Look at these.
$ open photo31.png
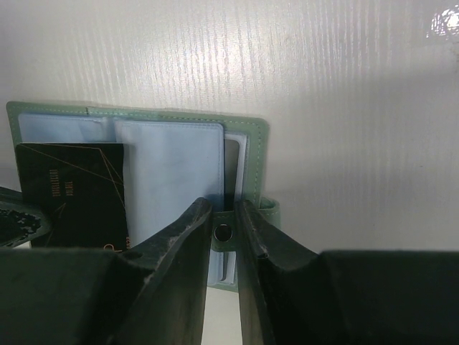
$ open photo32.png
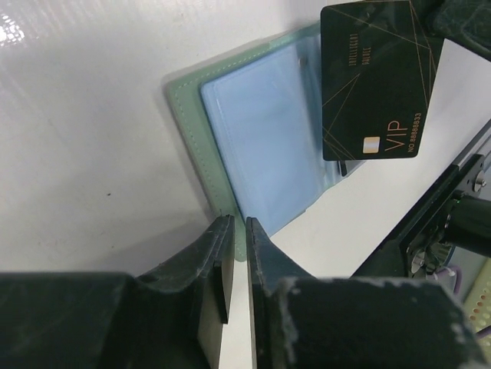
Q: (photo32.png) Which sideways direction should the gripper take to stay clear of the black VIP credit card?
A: Left
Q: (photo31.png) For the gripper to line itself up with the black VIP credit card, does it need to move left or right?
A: Left
